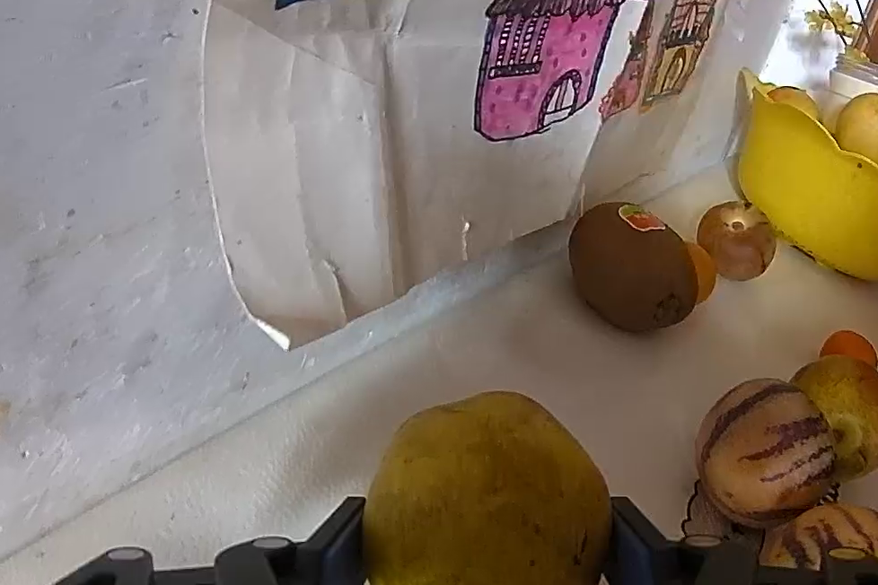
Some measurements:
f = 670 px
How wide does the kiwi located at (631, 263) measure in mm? 53 millimetres
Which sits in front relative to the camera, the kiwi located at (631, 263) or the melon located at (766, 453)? the melon
